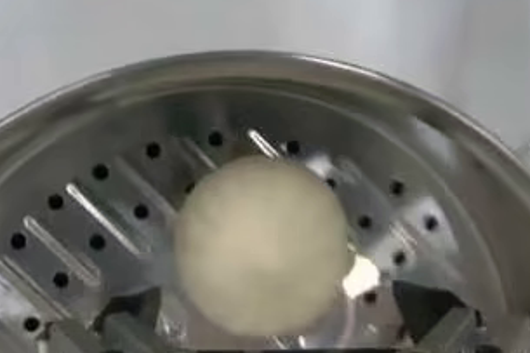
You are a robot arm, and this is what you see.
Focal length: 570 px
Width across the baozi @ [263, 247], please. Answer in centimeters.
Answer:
7.3 centimeters
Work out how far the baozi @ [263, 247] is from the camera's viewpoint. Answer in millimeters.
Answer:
213 millimeters
